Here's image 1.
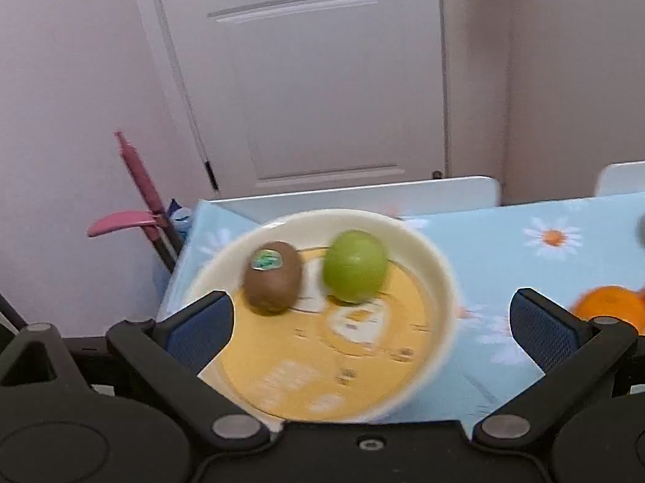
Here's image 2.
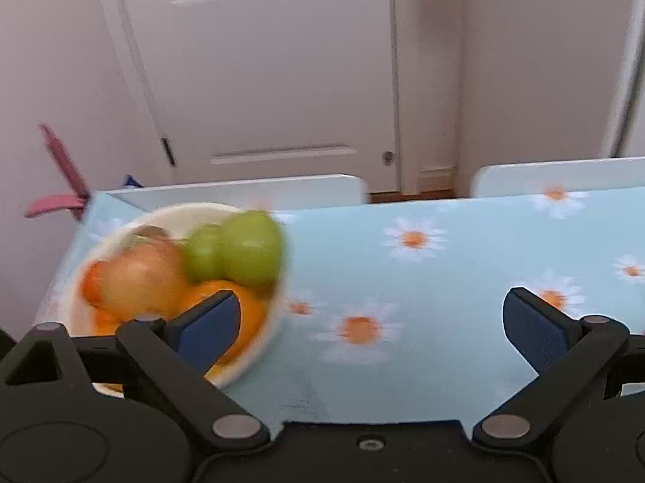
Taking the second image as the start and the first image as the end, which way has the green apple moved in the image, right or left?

right

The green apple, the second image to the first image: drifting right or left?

right

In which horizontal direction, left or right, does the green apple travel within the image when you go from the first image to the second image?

left

